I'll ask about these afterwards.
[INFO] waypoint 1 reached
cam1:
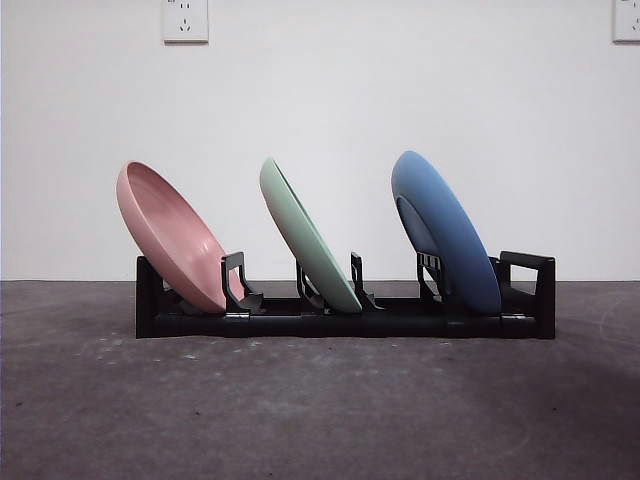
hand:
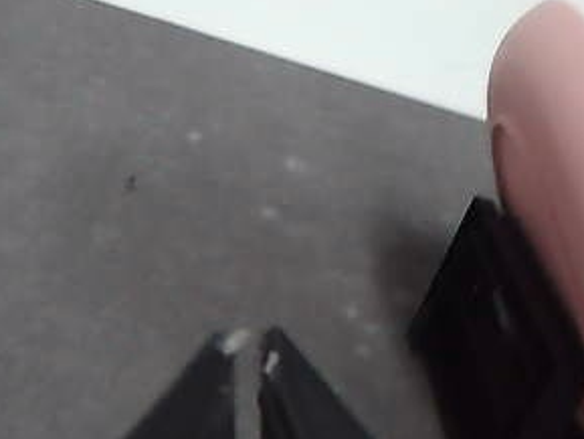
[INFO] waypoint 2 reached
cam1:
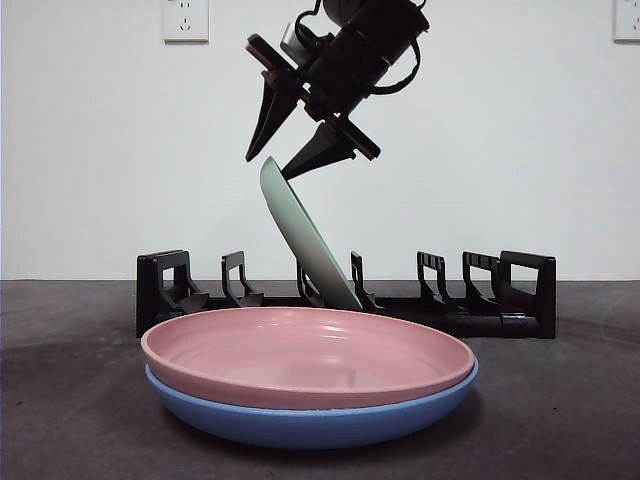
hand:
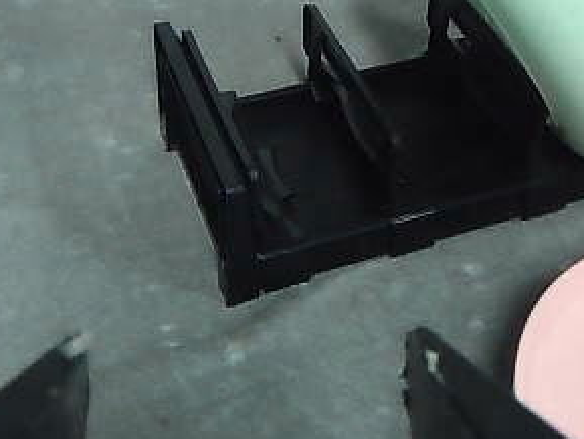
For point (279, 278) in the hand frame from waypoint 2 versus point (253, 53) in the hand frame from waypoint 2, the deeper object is point (253, 53) in the hand frame from waypoint 2.
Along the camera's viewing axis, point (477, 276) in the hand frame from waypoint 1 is 39.3 cm out.
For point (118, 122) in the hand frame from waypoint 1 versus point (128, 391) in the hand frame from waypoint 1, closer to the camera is point (128, 391) in the hand frame from waypoint 1.
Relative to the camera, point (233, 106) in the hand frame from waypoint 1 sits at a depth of 61.0 cm.
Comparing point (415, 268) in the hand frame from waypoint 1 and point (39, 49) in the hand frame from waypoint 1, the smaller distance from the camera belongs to point (415, 268) in the hand frame from waypoint 1.
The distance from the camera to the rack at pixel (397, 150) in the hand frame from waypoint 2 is 41.2 cm.
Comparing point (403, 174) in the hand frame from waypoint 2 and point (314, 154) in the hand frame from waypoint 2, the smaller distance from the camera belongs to point (403, 174) in the hand frame from waypoint 2.
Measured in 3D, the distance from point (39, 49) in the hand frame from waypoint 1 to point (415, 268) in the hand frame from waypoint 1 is 28.0 cm.
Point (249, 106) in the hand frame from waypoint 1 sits 62.0 cm from the camera.
